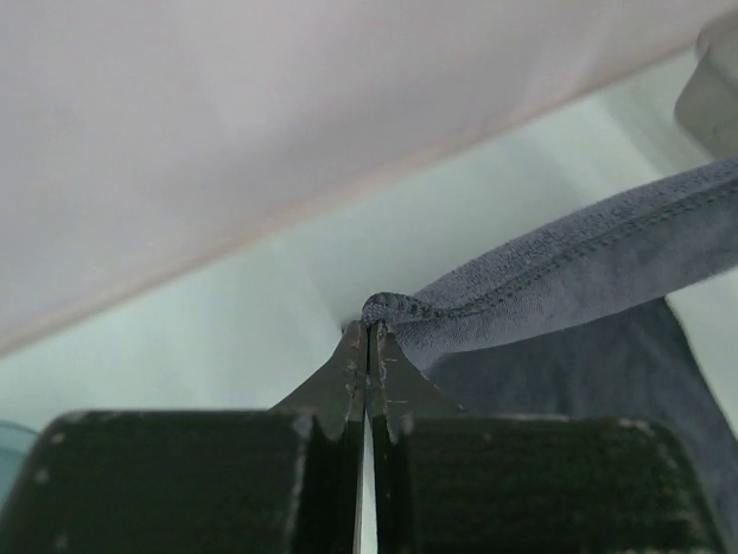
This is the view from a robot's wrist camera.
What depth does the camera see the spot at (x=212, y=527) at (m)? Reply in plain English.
Looking through the camera, the spot at (x=212, y=527) is about 0.031 meters away.
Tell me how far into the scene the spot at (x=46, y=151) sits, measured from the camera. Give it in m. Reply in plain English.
From the lens, the spot at (x=46, y=151) is about 0.247 meters away.
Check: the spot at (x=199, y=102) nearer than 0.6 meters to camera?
Yep.
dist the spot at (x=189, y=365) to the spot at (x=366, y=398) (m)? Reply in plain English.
Taking depth into account, the spot at (x=189, y=365) and the spot at (x=366, y=398) are 0.327 meters apart.
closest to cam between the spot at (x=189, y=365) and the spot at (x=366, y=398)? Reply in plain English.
Of the spot at (x=189, y=365) and the spot at (x=366, y=398), the lower depth value goes to the spot at (x=366, y=398).
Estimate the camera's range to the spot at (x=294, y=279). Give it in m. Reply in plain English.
The camera sees the spot at (x=294, y=279) at a depth of 0.412 meters.
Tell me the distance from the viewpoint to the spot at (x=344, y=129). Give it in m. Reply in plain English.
The spot at (x=344, y=129) lies at roughly 0.350 meters from the camera.
